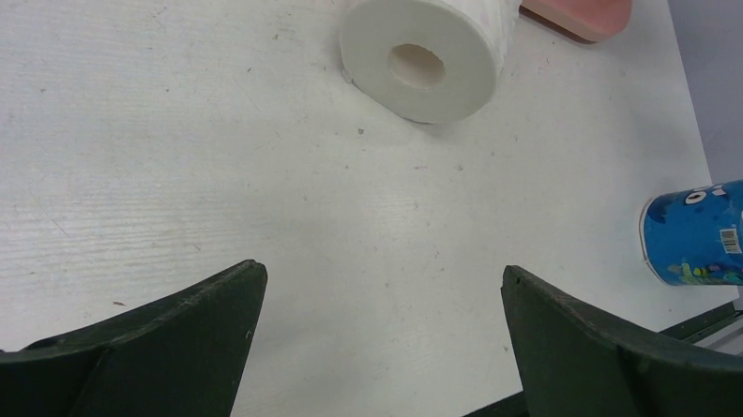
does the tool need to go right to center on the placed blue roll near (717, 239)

Yes

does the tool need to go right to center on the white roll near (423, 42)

Yes

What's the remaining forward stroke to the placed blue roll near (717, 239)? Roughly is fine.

It's 16 cm.

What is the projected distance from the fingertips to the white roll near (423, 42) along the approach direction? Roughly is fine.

That'd be 16 cm.

